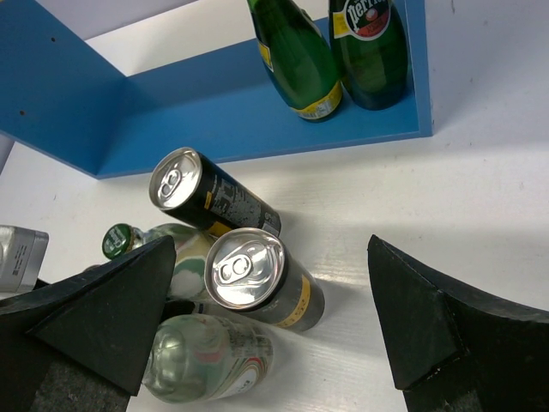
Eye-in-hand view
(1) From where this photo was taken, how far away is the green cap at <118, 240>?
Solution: approx. 24.0 cm
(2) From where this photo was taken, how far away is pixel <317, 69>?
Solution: approx. 32.7 cm
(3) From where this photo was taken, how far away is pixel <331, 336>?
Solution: approx. 31.8 cm
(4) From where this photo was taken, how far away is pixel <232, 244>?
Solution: approx. 22.5 cm
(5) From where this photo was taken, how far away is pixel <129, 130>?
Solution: approx. 54.7 cm
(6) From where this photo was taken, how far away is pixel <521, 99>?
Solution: approx. 32.0 cm
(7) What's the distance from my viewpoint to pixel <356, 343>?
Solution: approx. 30.7 cm
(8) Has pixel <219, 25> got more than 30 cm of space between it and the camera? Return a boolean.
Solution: true
